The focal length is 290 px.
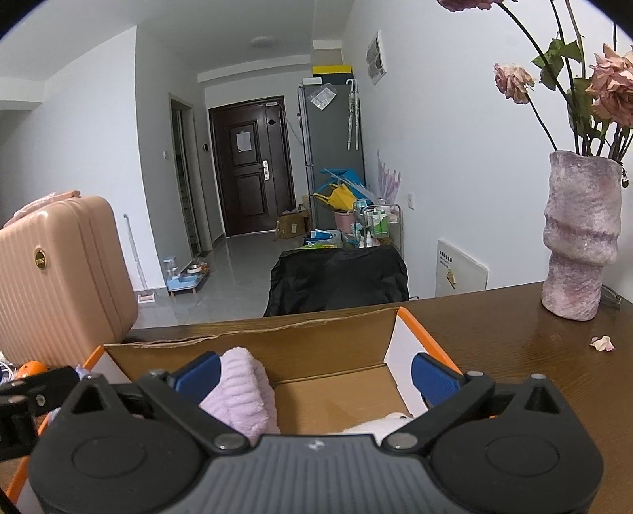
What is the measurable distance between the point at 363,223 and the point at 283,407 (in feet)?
5.474

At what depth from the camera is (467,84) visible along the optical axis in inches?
29.86

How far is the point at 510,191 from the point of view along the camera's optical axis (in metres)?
0.714

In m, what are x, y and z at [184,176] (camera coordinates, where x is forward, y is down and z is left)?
(3.144, -1.319, 1.614)

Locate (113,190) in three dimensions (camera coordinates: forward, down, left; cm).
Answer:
(209.1, -85.6, 183.4)

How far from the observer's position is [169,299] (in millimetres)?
2527

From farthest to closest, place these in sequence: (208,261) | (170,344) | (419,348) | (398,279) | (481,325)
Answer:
(208,261) → (398,279) → (481,325) → (170,344) → (419,348)

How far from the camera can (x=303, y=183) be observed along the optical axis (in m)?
4.346

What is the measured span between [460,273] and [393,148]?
105.7 cm

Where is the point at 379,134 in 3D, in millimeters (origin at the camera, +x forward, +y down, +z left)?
(1967, -1134, -466)

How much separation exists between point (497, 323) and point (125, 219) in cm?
279.9

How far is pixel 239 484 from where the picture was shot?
0.140 ft

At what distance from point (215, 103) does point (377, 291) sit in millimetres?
4196

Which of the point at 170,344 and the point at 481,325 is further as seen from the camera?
the point at 481,325

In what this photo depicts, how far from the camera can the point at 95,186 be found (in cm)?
204.4

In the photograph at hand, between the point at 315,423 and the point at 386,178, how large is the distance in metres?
2.009

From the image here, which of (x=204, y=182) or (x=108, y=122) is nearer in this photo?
(x=108, y=122)

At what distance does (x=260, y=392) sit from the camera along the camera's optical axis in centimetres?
22.7

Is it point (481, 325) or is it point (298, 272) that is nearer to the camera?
point (481, 325)

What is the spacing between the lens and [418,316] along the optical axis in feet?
1.301

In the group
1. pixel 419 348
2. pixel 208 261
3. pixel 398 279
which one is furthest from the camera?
pixel 208 261

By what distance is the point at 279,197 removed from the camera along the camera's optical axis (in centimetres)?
439.9

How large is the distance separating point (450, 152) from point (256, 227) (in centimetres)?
383.4
